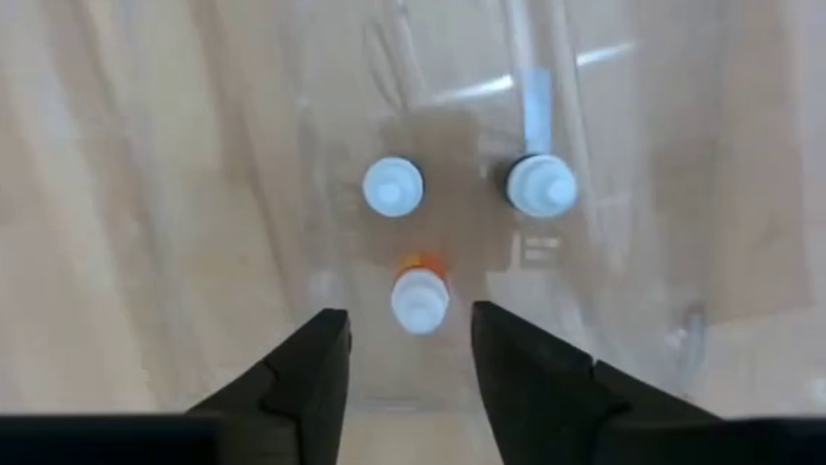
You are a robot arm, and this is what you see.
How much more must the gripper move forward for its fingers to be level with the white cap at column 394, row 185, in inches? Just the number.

2.1

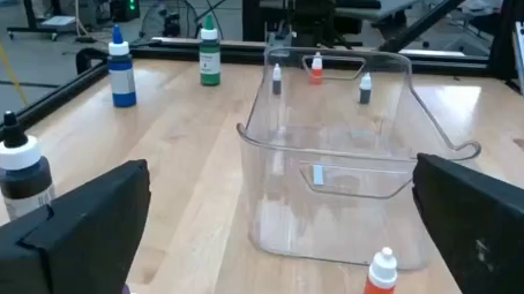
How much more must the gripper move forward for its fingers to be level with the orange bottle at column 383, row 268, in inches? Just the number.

3.4

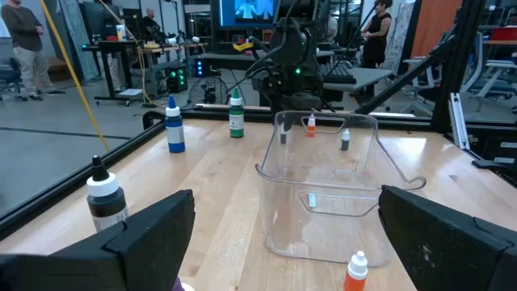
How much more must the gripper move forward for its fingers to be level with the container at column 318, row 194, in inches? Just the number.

5.1

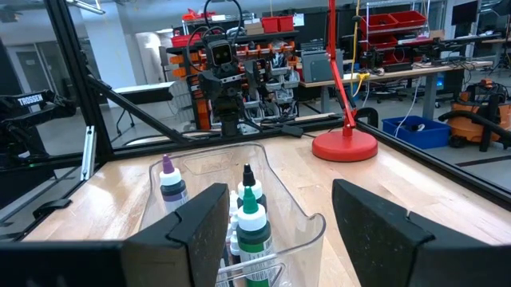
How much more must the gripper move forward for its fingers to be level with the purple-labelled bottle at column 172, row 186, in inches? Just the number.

7.1

